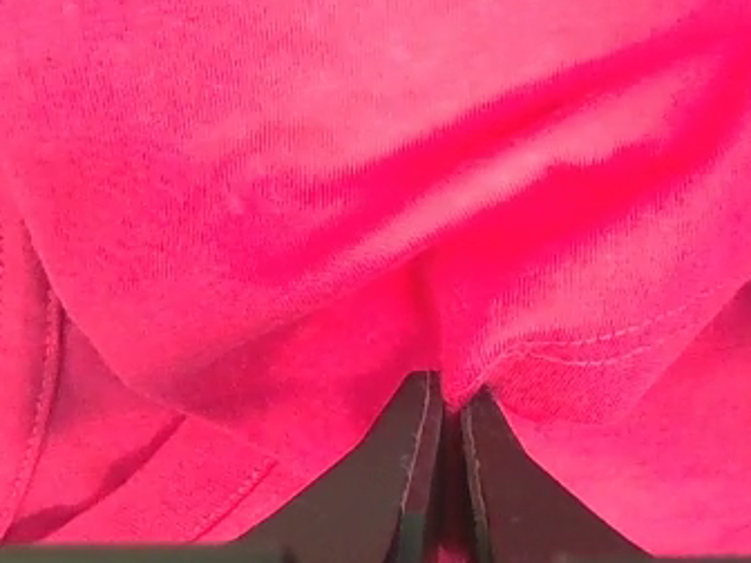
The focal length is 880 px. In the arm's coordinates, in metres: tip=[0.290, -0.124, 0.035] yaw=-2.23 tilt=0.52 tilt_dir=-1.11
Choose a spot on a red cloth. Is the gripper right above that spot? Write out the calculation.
Red cloth: at (271, 79)
Spot straight below the gripper: (429, 359)
Offset right in the picture ≈ -0.025 m
Offset up in the picture ≈ 0.052 m
Picture right, in the arm's axes = (cos(yaw), sin(yaw)) = (cos(-2.23), sin(-2.23)) = (-0.612, -0.790)
Picture up, in the arm's axes = (-sin(yaw), cos(yaw)) = (0.790, -0.612)
Move = offset right × picture right + offset up × picture up = -0.025 × (-0.612, -0.790) + 0.052 × (0.790, -0.612) = (0.056, -0.012) m
Goal = tip + move = (0.290, -0.124) + (0.056, -0.012) = (0.346, -0.136) m
Length of the move = √(0.056² + (-0.012)²) = 0.057 m
Lined up (within 0.02 m)? 0.057 ≥ 0.02, so no
